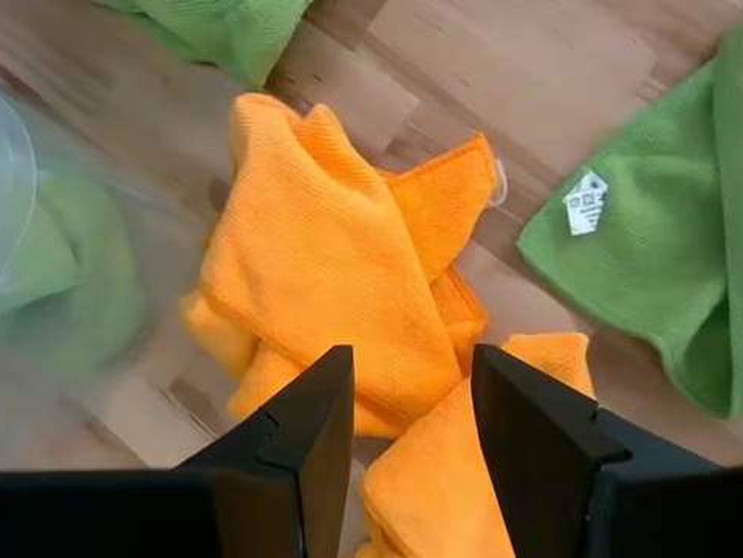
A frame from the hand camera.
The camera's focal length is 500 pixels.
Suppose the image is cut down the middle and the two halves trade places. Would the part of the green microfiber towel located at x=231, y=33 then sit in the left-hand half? no
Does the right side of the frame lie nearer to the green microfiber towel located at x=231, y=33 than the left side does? no
